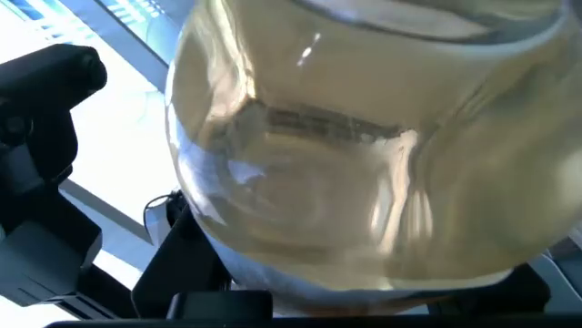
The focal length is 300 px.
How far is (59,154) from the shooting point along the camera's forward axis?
19.4 centimetres

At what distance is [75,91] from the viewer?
19.1 centimetres
